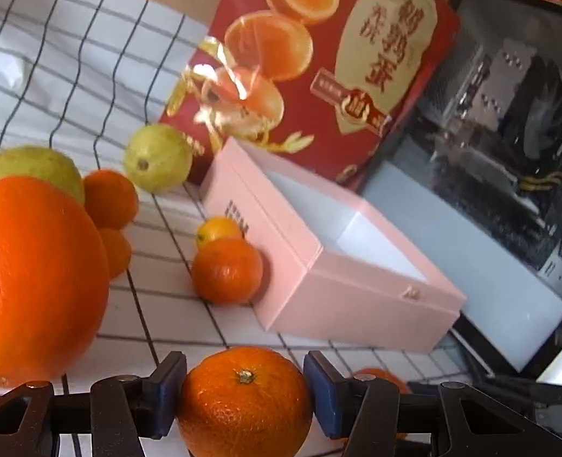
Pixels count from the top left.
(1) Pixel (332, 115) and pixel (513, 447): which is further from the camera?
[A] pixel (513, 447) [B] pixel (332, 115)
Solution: B
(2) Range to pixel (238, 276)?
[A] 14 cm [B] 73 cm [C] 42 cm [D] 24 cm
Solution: D
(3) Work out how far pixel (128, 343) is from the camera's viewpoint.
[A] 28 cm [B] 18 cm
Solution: B
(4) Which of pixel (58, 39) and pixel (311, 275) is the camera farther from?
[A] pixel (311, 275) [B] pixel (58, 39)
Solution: B
